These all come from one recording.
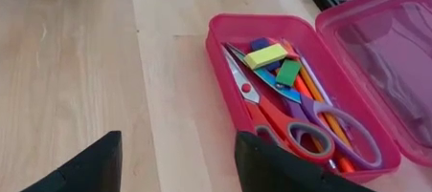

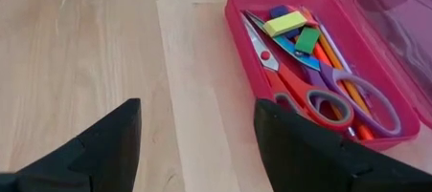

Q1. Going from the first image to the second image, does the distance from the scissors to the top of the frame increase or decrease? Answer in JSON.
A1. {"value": "decrease"}

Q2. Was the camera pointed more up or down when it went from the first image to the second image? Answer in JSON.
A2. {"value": "down"}

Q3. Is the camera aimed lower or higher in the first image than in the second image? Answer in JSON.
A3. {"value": "higher"}

